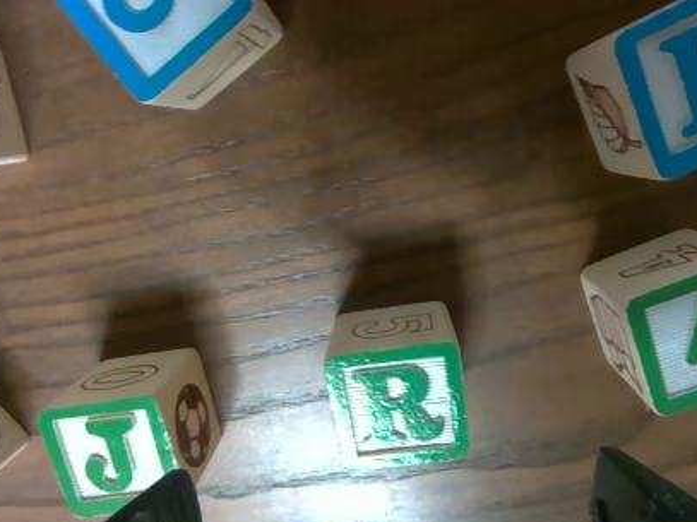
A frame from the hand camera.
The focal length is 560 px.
Q1. In the frame, is the green-faced block at [394, 370] to the right or to the left of the cube at [680, 296]?
A1. left

Q2. If the robot picked up the blue-faced block at [177, 45], which way would it have to carry it in the image to reach the cube at [680, 296], down or up?
A2. down

Q3. Which way must the blue-faced block at [177, 45] move to reach the cube at [680, 296], left or right?
A3. right

Q4. As the frame is displayed, does the blue-faced block at [177, 45] sit down or up from the green-faced block at [394, 370]?
A4. up

Q5. Does the gripper undershoot the cube at [680, 296] with its fingertips when it advances 2 cm in its pointing direction? Return a boolean.
A5. true

